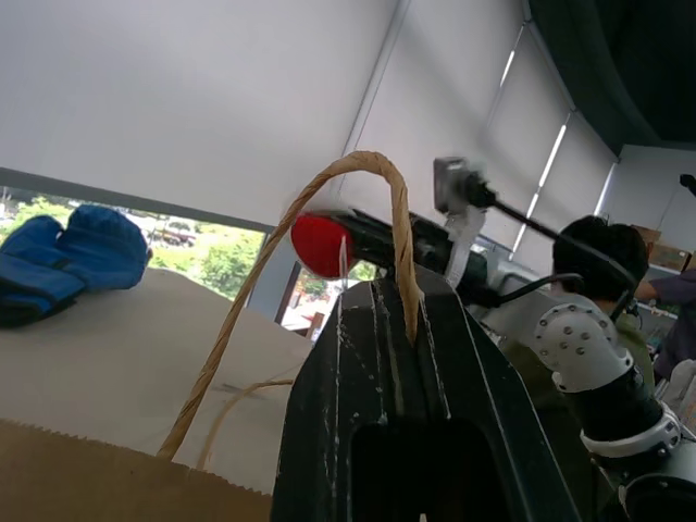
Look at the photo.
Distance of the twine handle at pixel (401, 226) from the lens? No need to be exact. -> Its depth is about 0.08 metres.
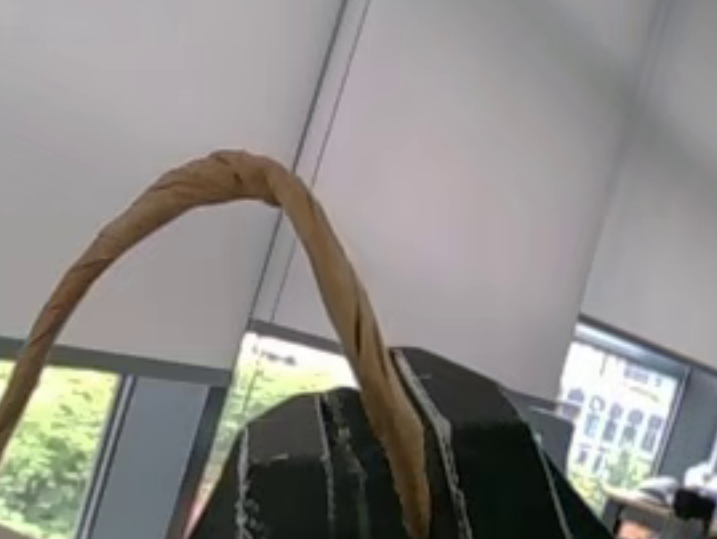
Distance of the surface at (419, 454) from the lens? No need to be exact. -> Its depth is about 0.07 metres.
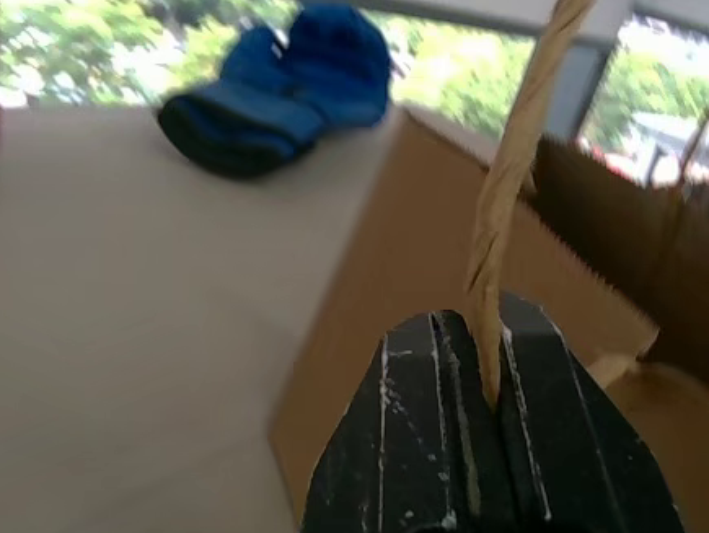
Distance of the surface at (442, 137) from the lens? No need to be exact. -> Its depth is about 0.20 metres.
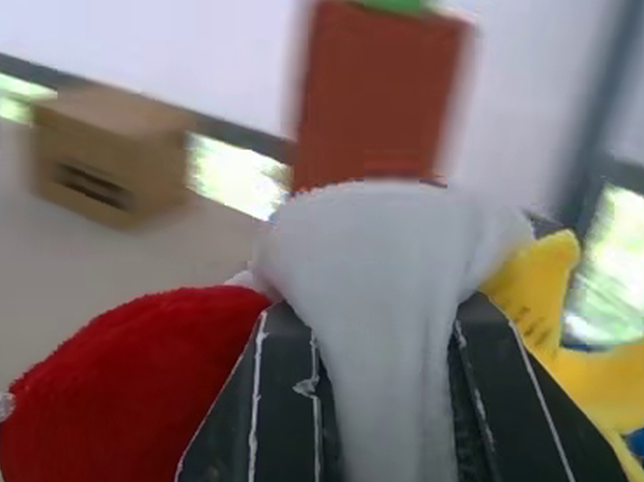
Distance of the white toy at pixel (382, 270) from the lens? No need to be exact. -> Its depth is about 0.08 metres.
